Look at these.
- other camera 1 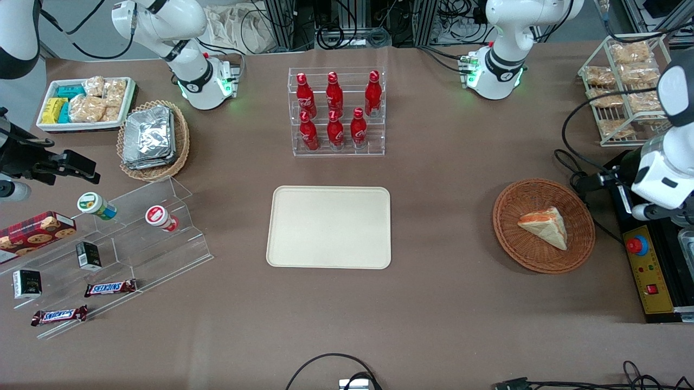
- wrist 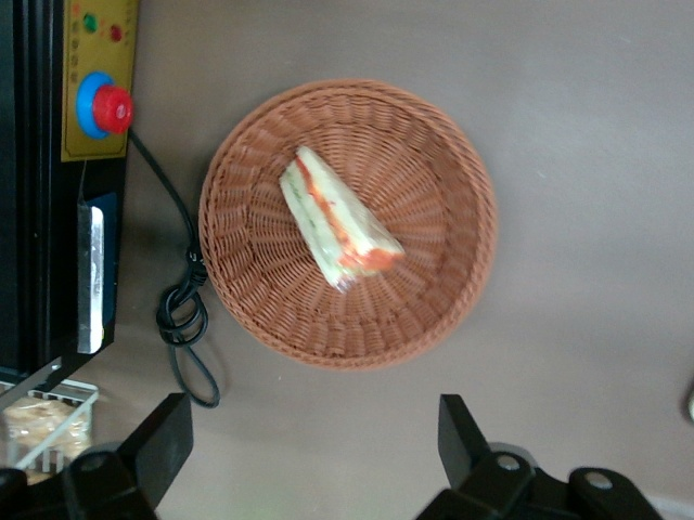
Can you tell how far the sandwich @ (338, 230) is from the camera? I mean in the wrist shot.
35.4 centimetres
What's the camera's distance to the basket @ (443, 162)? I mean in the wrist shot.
41.1 centimetres
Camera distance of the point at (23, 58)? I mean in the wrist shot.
31.3 centimetres
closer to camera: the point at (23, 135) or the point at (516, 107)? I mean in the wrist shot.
the point at (23, 135)
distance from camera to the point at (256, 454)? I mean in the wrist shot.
56.9 centimetres
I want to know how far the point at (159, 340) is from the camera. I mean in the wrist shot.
52.7 centimetres
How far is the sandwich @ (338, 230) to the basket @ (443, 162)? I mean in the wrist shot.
13.6 centimetres
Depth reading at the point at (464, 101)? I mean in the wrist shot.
42.4 centimetres
